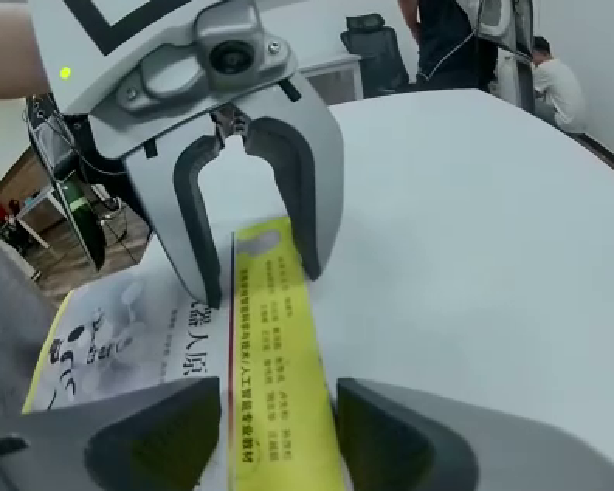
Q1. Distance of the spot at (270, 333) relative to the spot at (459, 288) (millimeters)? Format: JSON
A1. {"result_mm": 109}

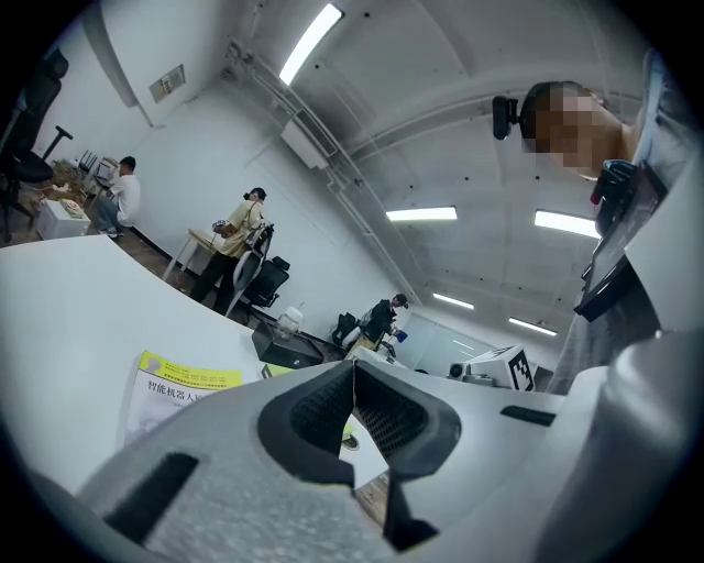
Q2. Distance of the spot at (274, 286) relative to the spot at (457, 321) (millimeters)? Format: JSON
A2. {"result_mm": 5356}

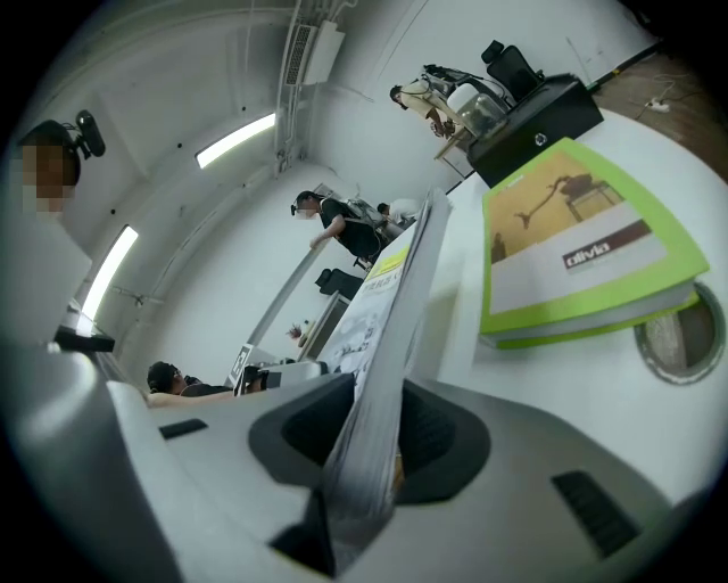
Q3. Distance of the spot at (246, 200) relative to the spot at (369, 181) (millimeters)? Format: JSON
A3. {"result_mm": 2473}

